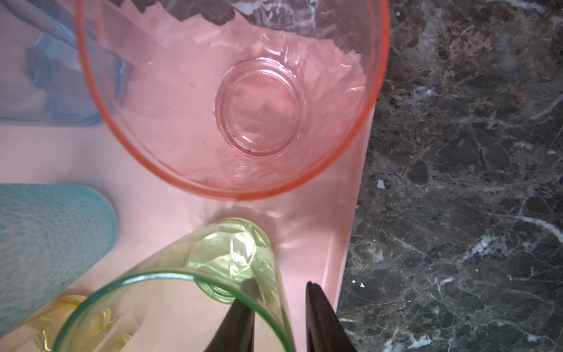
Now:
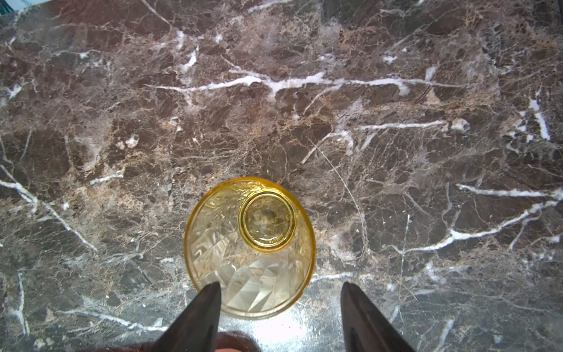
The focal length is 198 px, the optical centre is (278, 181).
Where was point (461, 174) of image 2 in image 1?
out of view
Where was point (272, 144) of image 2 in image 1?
out of view
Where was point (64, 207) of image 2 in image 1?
out of view
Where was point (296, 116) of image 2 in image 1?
out of view
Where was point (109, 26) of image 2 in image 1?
out of view
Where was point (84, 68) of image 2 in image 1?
out of view
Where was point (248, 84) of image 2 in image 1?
out of view
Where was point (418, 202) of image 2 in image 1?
out of view
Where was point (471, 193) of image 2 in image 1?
out of view
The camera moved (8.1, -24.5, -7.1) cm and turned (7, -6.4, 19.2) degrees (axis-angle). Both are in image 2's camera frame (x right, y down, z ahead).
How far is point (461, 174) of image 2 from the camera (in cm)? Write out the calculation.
Same point in image 1: out of view, so can't triangulate
Depth ≈ 19.7 cm
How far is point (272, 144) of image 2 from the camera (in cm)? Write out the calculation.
Same point in image 1: out of view, so can't triangulate
Depth ≈ 21.2 cm
